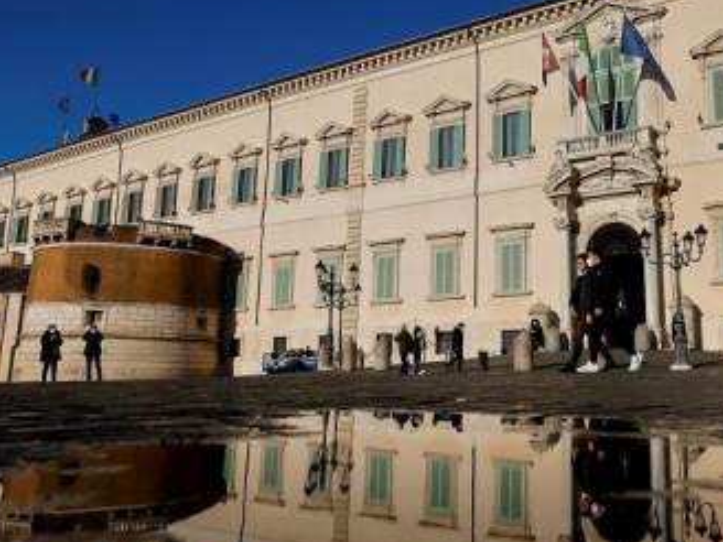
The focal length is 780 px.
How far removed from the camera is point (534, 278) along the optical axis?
76.4 ft

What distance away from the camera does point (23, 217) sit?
151ft

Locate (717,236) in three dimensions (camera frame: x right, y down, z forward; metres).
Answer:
(9.46, -0.88, 19.68)

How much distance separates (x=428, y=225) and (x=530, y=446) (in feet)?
75.0

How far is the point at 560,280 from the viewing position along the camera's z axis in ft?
74.2

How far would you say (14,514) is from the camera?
2.01 m

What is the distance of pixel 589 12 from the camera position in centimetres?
2300

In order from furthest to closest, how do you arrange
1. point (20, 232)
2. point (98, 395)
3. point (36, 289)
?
point (20, 232)
point (36, 289)
point (98, 395)

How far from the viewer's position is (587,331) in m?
13.1

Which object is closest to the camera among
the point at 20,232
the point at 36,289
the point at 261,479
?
the point at 261,479

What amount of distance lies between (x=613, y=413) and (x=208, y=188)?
30879 millimetres

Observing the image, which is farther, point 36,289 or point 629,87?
point 36,289

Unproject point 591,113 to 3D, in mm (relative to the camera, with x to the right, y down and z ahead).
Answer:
(7001, -4764, 22640)

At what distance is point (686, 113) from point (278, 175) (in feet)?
54.4

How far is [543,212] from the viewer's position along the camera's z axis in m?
23.2

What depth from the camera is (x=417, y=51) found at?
27.6 meters

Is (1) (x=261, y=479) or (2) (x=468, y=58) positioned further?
(2) (x=468, y=58)

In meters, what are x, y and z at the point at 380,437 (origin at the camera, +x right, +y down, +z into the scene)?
(0.11, 0.81, 3.98)

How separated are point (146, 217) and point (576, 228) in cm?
2191

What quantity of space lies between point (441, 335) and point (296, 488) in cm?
2286

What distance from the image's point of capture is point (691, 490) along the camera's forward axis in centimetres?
220

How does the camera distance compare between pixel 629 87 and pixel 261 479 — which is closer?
pixel 261 479

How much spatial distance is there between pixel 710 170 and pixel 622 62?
4.45 meters
